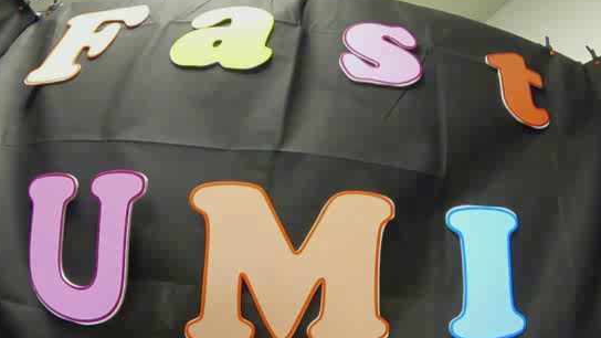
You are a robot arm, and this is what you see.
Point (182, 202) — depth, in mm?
648
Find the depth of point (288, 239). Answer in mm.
637
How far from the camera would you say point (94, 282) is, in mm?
557
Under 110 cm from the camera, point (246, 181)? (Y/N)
Y
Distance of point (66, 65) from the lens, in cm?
73.3
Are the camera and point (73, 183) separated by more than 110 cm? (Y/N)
N
